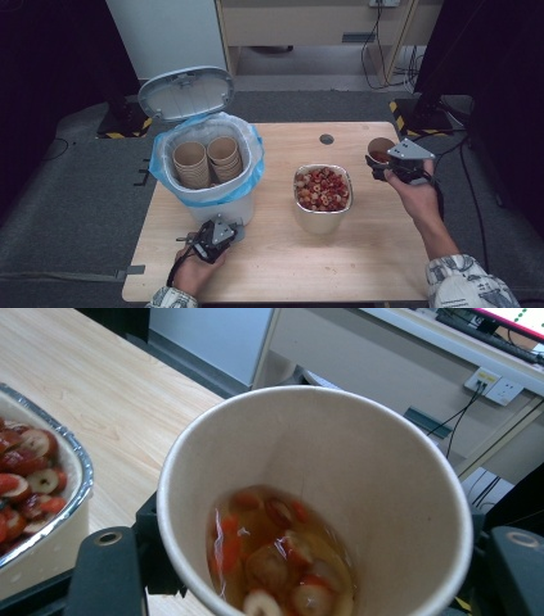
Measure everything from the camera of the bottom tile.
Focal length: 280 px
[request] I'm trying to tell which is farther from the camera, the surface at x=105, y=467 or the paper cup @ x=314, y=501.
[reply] the surface at x=105, y=467
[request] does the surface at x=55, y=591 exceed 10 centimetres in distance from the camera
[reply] no
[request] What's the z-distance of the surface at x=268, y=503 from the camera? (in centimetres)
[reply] Depth: 12.2 centimetres.
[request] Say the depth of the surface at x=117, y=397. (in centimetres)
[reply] 38.2 centimetres from the camera.
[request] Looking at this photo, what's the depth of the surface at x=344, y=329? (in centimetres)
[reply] That's 126.1 centimetres.
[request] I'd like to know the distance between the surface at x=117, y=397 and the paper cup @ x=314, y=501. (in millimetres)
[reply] They're about 362 millimetres apart.
